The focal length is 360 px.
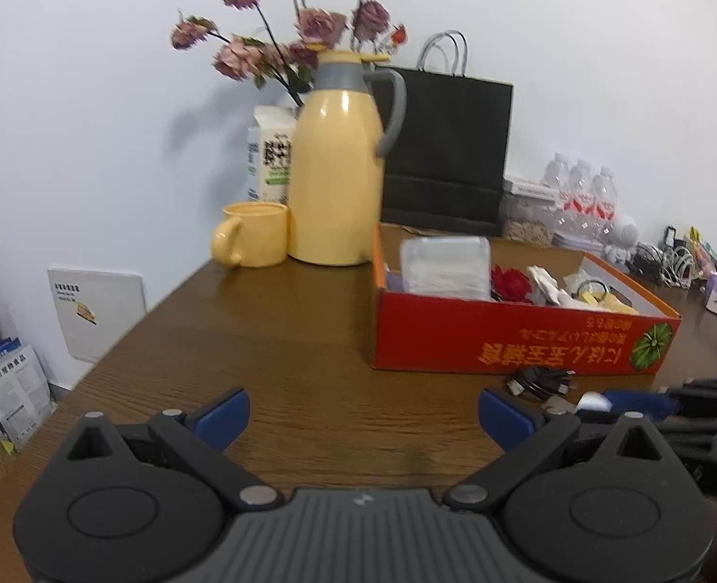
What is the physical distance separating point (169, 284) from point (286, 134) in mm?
533

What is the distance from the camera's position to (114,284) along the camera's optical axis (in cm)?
83.9

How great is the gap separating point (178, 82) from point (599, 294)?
0.896 m

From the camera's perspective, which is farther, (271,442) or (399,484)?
(271,442)

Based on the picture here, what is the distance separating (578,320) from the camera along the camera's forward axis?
263 millimetres

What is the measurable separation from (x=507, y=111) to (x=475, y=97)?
61 millimetres

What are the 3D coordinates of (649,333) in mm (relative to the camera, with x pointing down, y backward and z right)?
(40, -268, 289)

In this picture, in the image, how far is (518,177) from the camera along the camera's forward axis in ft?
2.289

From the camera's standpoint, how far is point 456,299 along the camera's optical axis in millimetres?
259

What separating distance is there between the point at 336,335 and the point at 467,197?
405mm

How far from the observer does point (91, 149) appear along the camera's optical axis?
0.702m

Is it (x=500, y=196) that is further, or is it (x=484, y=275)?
(x=500, y=196)

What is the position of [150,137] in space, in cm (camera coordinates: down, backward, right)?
(-37.1, -69.7, -49.8)

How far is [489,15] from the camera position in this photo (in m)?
0.560

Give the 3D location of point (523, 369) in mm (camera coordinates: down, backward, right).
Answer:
(66, -276, 139)

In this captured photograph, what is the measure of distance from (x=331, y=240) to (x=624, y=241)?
0.680 meters

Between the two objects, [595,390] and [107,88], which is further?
[107,88]

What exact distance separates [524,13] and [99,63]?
1.043 meters

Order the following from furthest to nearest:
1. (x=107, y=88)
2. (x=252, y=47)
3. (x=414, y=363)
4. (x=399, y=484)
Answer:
(x=107, y=88) > (x=252, y=47) > (x=414, y=363) > (x=399, y=484)

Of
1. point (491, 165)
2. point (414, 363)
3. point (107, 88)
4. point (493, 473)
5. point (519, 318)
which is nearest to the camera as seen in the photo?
point (493, 473)

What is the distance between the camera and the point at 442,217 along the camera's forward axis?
0.627m

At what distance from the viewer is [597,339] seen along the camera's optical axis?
0.271 meters

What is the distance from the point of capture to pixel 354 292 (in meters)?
0.437
